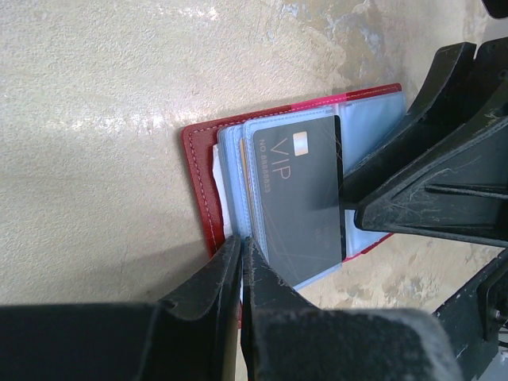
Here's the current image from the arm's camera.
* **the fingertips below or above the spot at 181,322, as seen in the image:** above
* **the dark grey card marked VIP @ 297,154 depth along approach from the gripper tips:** 1.4 inches
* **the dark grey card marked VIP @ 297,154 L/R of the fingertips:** right
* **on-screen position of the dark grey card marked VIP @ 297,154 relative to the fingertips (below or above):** above
